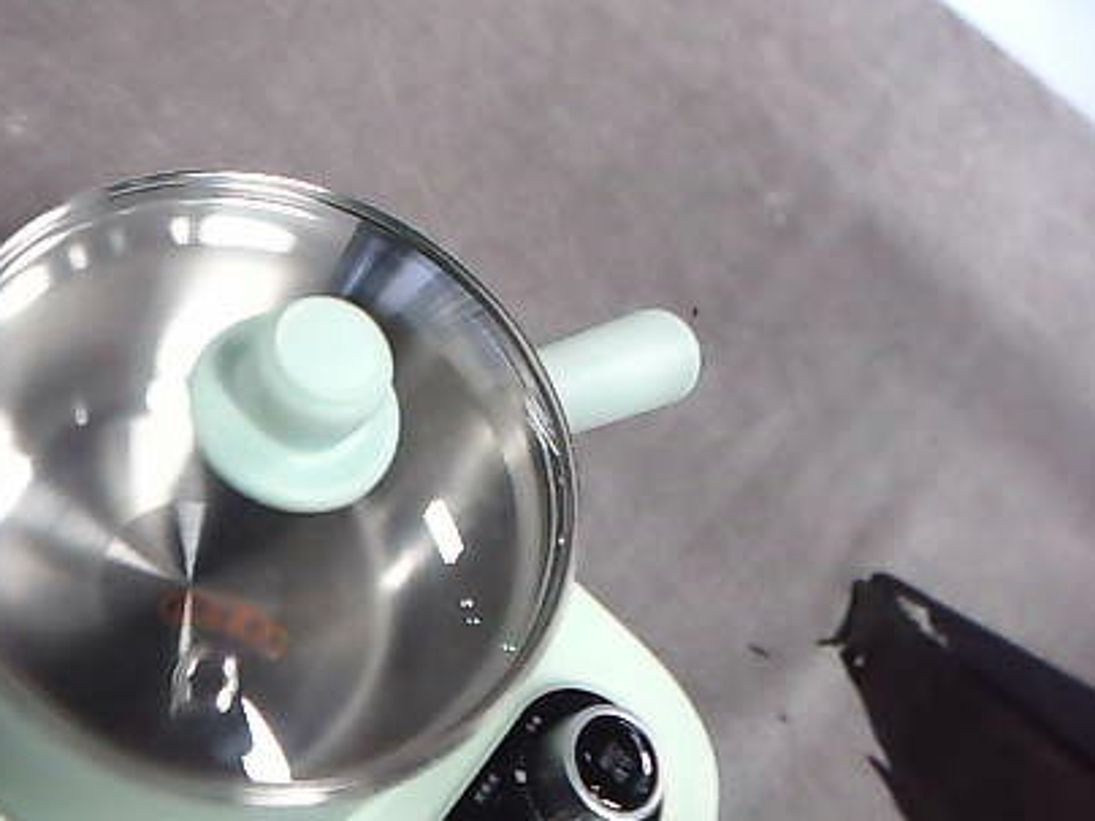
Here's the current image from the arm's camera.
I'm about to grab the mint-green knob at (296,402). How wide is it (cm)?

4.3 centimeters.

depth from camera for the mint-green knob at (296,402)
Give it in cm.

25.7 centimeters.

